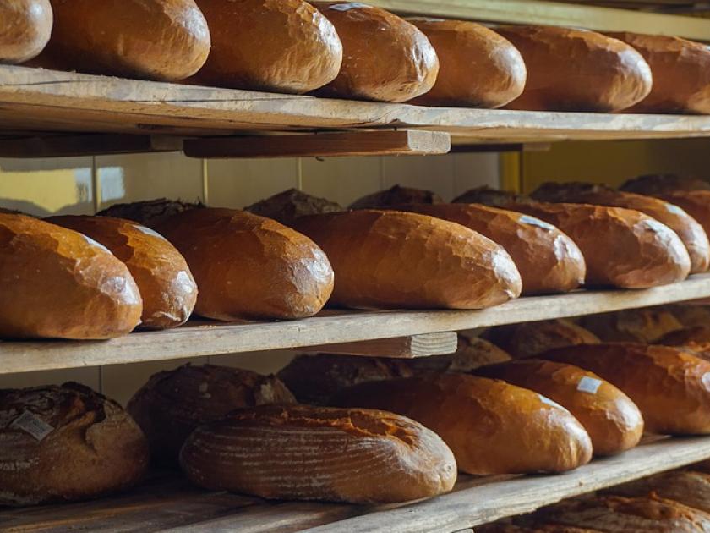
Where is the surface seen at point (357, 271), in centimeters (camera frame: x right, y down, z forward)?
(1, 1, 250)

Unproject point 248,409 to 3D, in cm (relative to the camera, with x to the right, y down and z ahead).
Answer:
(-21, 28, 261)

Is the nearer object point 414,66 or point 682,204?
point 414,66

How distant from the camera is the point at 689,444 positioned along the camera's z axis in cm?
304

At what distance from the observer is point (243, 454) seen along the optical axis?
8.03 feet

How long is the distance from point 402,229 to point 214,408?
0.58 meters

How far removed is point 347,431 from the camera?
7.94 feet

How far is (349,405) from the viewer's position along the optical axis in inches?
112

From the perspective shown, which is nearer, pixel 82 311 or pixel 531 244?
pixel 82 311

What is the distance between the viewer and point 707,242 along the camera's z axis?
10.4 feet

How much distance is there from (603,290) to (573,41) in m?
0.55

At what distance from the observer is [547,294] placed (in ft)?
9.19

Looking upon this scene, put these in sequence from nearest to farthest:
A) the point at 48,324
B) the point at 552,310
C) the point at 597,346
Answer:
the point at 48,324 < the point at 552,310 < the point at 597,346

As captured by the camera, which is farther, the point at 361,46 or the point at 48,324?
the point at 361,46

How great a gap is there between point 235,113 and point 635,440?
128 cm

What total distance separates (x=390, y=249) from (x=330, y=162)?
3.78 feet

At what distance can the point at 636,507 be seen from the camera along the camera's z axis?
119 inches

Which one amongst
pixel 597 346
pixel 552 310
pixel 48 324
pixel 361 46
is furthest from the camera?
pixel 597 346

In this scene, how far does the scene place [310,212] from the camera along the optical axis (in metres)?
2.93

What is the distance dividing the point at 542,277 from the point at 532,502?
0.47 meters

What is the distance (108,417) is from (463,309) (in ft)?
2.27

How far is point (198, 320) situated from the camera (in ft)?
7.46

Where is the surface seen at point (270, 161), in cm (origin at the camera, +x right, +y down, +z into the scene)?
(-22, -27, 344)
